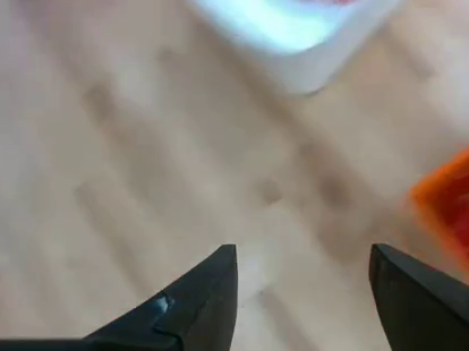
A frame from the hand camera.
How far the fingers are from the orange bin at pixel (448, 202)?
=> ~13.6 centimeters.
